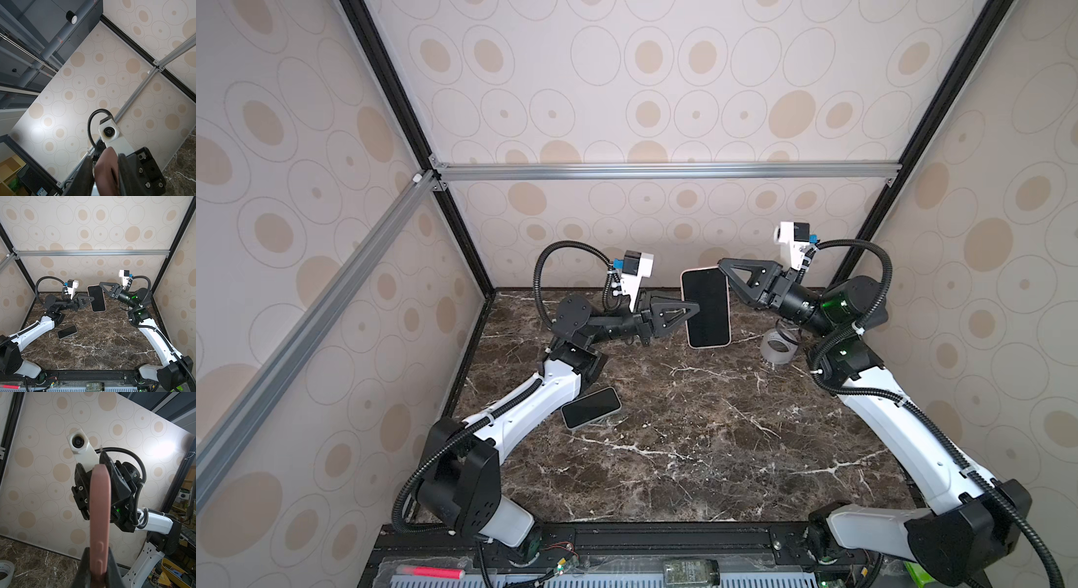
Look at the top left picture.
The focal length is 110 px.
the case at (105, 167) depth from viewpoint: 9 cm
